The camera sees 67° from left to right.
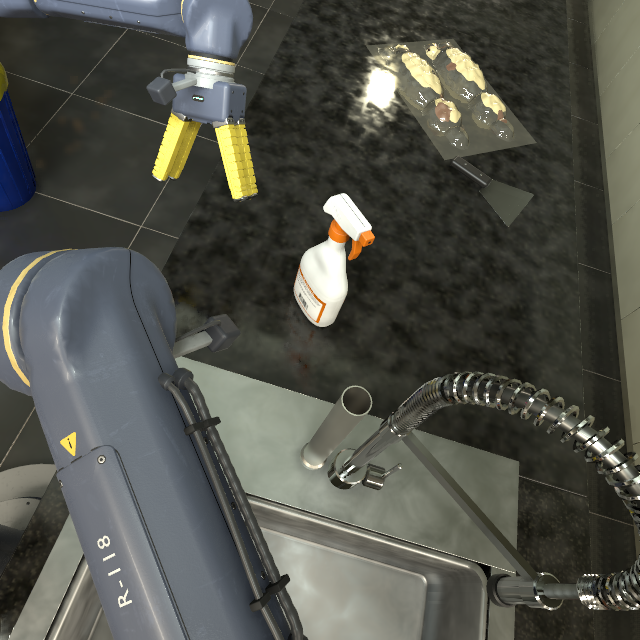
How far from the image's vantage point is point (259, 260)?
91.9 cm

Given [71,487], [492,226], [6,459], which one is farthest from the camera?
[6,459]

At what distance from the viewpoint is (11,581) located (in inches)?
24.07

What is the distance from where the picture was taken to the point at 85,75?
2.354 meters

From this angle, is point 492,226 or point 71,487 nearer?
point 71,487

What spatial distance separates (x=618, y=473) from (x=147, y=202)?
2.071 m

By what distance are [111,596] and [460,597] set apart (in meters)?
0.707

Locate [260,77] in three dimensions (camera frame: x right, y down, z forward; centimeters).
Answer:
(-32.1, -131.0, 260.4)

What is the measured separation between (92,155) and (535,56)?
5.869ft

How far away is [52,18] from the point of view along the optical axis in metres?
2.503

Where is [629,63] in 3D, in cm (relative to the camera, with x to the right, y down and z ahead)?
(176.9, -146.6, 275.5)

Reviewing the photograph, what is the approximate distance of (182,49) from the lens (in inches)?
101.92

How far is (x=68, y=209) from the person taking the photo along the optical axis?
6.470ft

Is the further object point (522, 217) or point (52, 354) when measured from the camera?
point (522, 217)

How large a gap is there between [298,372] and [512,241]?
1.944 ft

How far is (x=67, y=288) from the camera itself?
0.773ft

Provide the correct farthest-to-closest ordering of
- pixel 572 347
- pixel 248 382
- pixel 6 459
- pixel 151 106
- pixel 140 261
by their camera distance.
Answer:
pixel 151 106
pixel 6 459
pixel 572 347
pixel 248 382
pixel 140 261

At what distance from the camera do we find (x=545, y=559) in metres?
0.756

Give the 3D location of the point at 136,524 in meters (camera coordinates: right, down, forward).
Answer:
(-0.084, 0.094, 0.221)

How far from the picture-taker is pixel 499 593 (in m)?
0.540

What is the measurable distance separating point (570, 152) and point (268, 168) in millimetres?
819

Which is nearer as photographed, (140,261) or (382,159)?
(140,261)

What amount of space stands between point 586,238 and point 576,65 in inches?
63.34
